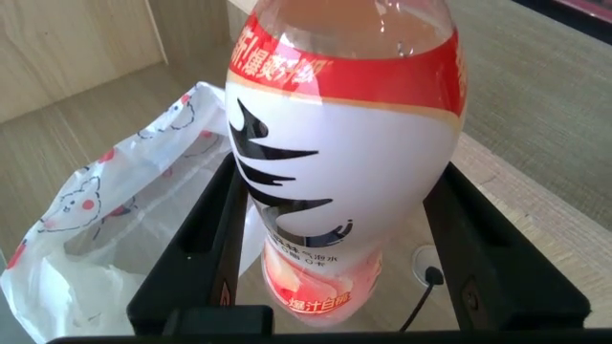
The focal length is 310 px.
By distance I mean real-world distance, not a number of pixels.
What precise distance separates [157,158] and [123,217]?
0.306 feet

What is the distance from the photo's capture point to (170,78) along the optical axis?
2.020 ft

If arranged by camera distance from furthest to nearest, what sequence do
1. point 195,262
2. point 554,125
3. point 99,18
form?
point 99,18 > point 554,125 > point 195,262

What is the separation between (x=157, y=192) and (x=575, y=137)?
1.604 ft

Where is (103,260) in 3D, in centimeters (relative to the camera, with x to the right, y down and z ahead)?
(-25.3, 11.2, 39.7)

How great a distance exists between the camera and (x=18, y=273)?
1.076 ft

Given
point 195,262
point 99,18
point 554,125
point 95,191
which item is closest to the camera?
point 195,262

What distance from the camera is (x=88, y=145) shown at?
49.9 centimetres

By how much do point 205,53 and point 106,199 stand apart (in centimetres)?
40.9

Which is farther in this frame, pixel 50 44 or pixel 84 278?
pixel 50 44

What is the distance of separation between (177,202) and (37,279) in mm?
173

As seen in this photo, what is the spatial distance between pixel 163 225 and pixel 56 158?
0.212 metres

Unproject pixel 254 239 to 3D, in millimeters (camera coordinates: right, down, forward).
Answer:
(-63, 87, 406)

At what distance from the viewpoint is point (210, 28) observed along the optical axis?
26.29 inches

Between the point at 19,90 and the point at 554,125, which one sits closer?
the point at 554,125

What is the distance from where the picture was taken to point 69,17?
492 millimetres

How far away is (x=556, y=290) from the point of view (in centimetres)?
7.1

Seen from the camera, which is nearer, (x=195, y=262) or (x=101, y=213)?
(x=195, y=262)

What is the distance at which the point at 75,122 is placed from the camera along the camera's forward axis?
0.524 metres

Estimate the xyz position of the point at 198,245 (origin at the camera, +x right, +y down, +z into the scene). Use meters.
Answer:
(-0.030, 0.021, 0.089)

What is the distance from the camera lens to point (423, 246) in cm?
48.6

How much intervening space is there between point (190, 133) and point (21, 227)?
24.6 centimetres

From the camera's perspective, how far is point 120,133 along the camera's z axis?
0.523 meters
